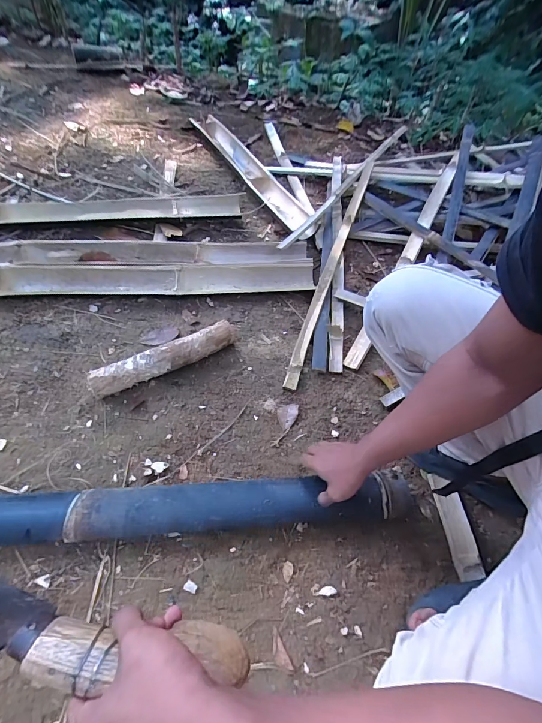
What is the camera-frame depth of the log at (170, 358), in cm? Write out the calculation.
Edge pixels: (87, 389), (234, 332)
Actual span across the view ~ 35.4 cm
Apparent span = sqrt((234 - 87)**2 + (389 - 332)**2) = 158 px
Focal length ~ 350 px
Distance = focal length * actual span / apparent span = 350 * 35.4 / 158 = 78.4 cm
